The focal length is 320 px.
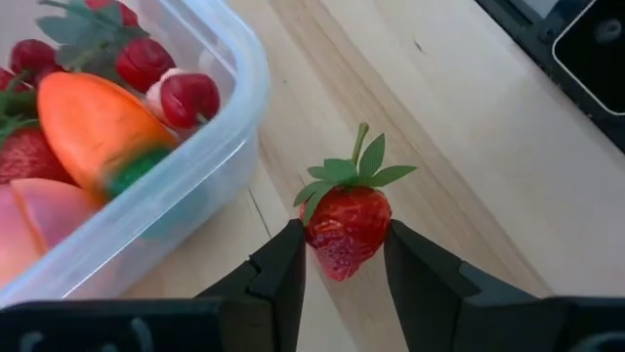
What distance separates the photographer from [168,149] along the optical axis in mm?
125

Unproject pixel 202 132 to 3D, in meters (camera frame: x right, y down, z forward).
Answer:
(-0.028, -0.011, 0.078)

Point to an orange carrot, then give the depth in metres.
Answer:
(93, 123), 0.118 metres

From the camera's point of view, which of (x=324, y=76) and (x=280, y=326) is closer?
(x=280, y=326)

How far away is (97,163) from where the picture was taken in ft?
0.37

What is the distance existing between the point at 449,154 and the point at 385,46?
70 mm

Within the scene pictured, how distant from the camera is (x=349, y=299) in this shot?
0.13 metres

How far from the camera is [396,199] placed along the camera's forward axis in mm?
140

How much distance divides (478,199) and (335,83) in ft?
0.29

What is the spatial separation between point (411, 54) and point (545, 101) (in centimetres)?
6.9

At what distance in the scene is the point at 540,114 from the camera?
5.87 inches

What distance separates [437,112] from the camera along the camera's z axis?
0.15m

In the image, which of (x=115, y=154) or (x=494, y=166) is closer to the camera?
(x=115, y=154)

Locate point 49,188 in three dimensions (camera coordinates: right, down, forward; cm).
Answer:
(-9.5, 0.3, 11.2)

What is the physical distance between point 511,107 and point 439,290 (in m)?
0.12

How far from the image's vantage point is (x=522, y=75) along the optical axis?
0.516 ft

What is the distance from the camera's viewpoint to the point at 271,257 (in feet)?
0.25

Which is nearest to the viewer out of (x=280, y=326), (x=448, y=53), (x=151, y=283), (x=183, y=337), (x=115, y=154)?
(x=183, y=337)
